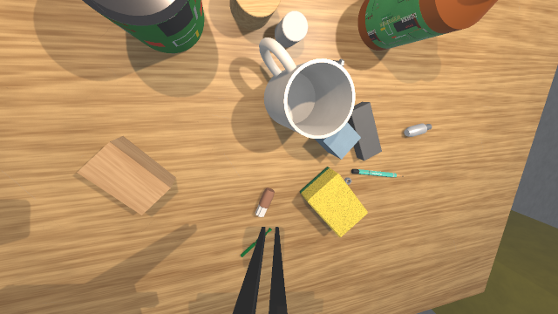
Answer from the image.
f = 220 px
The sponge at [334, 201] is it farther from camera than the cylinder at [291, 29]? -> yes
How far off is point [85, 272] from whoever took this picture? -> Around 271mm.
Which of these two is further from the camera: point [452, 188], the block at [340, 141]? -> I'd go with point [452, 188].
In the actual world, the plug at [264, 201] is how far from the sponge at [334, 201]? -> Estimated: 95mm.
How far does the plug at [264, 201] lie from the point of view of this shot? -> 293mm from the camera.
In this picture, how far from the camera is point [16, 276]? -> Somewhere near 252mm.
